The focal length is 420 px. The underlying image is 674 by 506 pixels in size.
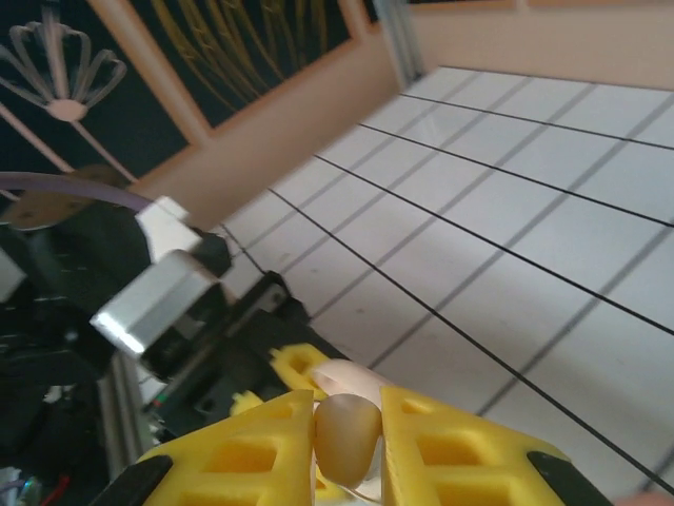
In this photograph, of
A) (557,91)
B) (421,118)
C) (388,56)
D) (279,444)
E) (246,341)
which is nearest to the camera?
(279,444)

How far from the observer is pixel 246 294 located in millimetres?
228

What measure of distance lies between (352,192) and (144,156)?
13.34 inches

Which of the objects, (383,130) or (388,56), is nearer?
(383,130)

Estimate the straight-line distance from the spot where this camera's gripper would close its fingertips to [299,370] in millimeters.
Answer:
109

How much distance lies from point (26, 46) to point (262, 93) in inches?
12.87

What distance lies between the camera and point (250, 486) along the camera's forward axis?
2.25 inches

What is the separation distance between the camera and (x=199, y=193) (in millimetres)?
722

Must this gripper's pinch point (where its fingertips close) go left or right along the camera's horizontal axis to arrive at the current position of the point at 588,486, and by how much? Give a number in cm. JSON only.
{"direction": "right", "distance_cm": 3.1}

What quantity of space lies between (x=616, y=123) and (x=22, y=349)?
610mm

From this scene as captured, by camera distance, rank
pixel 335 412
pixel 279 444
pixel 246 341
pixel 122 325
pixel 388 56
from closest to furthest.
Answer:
pixel 279 444 → pixel 335 412 → pixel 122 325 → pixel 246 341 → pixel 388 56

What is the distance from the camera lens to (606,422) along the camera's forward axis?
28.5cm

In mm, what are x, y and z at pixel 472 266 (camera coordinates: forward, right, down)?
(425, 139, 9)

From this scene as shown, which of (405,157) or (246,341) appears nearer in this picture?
(246,341)

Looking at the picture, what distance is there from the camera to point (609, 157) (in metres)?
0.452

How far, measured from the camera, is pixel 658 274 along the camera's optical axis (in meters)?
0.342

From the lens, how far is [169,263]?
0.157 meters

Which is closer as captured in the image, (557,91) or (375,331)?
(375,331)

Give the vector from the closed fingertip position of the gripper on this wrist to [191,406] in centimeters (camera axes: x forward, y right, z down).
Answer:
(10.0, -7.0, 3.5)

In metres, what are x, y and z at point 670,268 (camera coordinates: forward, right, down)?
(0.341, 0.276, 0.009)

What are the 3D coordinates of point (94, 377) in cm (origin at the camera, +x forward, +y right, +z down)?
(27.3, -16.1, 8.0)

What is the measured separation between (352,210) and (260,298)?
1.192 ft

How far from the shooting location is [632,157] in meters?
0.439

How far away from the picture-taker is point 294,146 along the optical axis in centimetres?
77.5

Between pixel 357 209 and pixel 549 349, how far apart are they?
1.013 ft

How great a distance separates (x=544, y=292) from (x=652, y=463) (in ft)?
0.488

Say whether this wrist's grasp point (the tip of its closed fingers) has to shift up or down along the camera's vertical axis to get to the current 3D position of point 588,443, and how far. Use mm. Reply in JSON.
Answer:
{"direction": "down", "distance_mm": 92}
